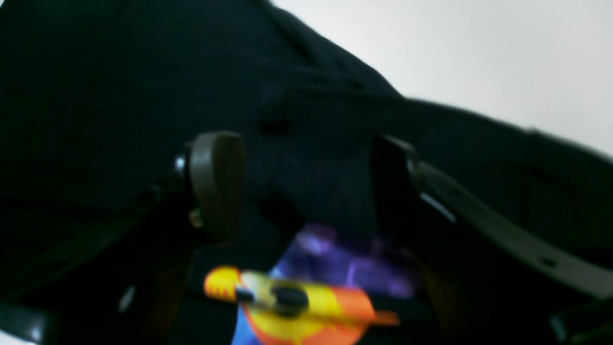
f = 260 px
Has the surface at x=379, y=57 got more than 5 inches of space between it and the camera? yes
Please report the distance between the lens and the surface at x=462, y=39. No need to be exact. 7 inches
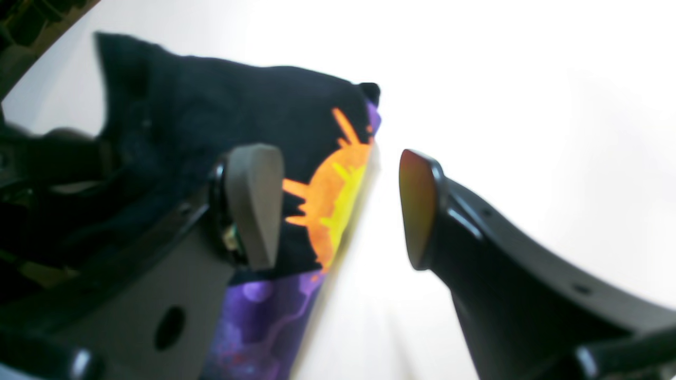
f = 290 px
Has the surface at x=515, y=319 got more than 1 inch of space between it and the camera? yes
Please report the distance between the lens and the surface at x=473, y=160. No need to be exact. 8 inches
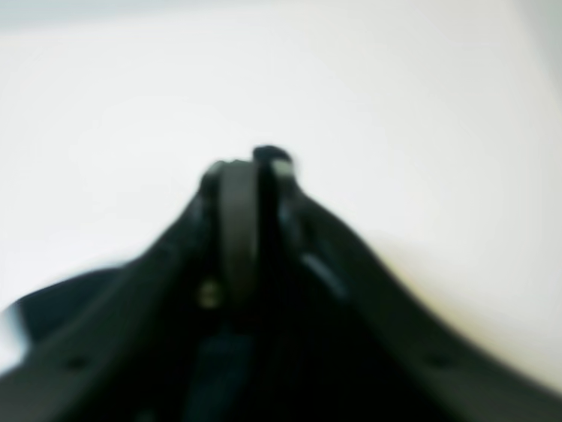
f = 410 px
Has the surface at x=525, y=55 got more than 20 inches of space between it and the camera? no
Please report the distance between the lens and the surface at x=46, y=79. No need to be exact. 11 inches
